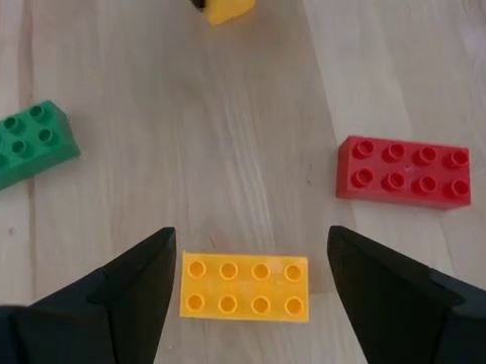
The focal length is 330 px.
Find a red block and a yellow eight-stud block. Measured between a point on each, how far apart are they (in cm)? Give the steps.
Red block: pixel (404, 173), depth ≈ 17.2 cm
Yellow eight-stud block: pixel (244, 286), depth ≈ 16.0 cm
Gap in the image plane ≈ 10.3 cm
Depth gap = 17.2 - 16.0 = 1.2 cm
Total distance = √(gap in the image plane² + depth gap²) = √(10.3² + 1.2²) = 10.4 cm
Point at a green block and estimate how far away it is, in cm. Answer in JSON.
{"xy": [13, 149], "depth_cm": 18.2}
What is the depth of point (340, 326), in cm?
17.4
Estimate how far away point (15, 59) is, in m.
0.219
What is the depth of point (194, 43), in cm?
21.5
